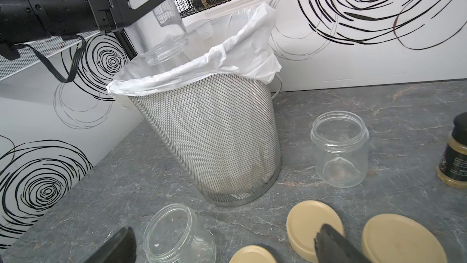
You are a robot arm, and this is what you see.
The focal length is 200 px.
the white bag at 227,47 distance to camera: 23.5 centimeters.
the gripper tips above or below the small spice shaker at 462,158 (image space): Below.
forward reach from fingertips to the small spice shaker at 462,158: 15.9 centimeters.
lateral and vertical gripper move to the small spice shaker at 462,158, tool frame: Right: 31.4 centimeters, down: 7.3 centimeters.
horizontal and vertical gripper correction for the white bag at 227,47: Left: 0.1 centimeters, up: 5.4 centimeters.
